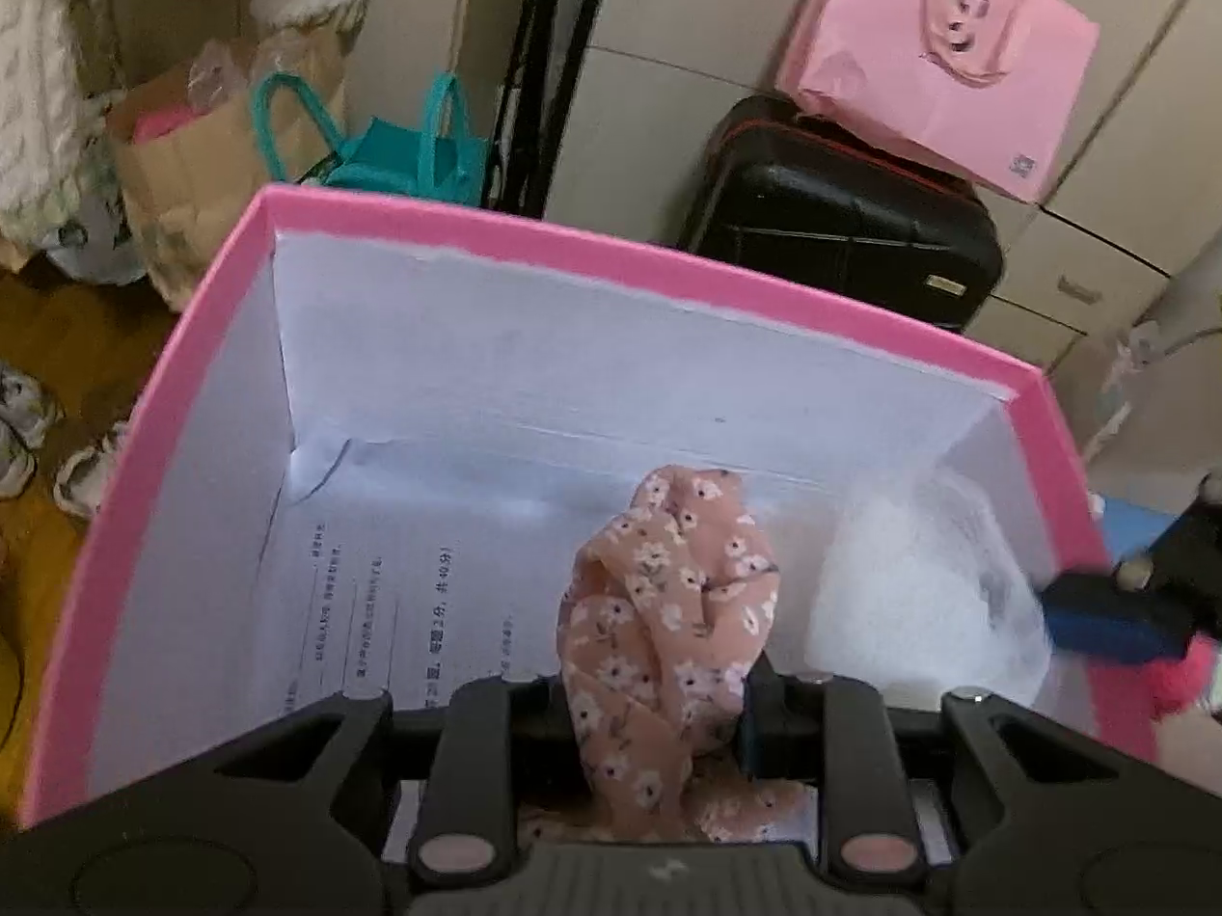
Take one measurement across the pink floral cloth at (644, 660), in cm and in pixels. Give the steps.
True span: about 3.1 cm
Opposite edges: (562, 670), (763, 646)
Span in the image = sqrt((763 - 562)^2 + (670 - 646)^2) = 202 px
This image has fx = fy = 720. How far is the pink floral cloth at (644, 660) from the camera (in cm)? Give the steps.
Depth = focal length * true span / span in the image = 720 * 3.1 / 202 = 11.0 cm
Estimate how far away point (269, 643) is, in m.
0.176
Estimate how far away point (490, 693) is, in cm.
9.8
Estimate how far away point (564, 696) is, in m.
0.106
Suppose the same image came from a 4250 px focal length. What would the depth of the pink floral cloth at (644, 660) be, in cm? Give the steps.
Depth = focal length * true span / span in the image = 4250 * 3.1 / 202 = 65.2 cm
